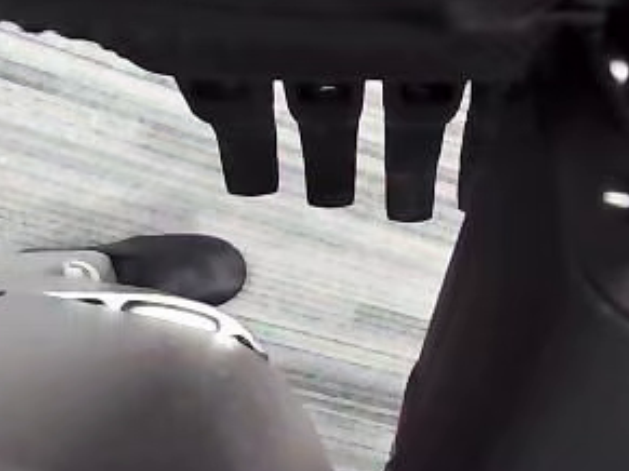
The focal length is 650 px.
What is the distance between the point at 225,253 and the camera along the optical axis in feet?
2.032

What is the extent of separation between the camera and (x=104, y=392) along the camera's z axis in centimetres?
11.5

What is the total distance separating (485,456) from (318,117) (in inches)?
3.83

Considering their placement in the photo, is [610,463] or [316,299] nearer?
[610,463]

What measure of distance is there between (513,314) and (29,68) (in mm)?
623

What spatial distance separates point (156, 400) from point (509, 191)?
7.6 centimetres

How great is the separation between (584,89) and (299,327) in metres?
0.598

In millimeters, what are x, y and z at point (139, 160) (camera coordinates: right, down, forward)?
(-155, -69, 614)

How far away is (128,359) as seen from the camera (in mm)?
126

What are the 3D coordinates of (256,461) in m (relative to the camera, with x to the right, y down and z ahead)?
(-0.008, 0.034, 0.103)

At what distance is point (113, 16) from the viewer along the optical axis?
6.8cm

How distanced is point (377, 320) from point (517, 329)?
603 millimetres

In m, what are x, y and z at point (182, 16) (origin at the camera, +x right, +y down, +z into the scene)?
(-0.013, -0.022, 0.067)

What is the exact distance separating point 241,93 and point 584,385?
0.087 meters

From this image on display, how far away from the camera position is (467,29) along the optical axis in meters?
0.058

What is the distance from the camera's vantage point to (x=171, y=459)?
0.331 feet

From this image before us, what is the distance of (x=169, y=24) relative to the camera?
0.070m

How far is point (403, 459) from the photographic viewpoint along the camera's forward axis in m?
0.081

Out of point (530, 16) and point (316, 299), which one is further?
point (316, 299)

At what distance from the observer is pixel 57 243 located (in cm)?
60.8
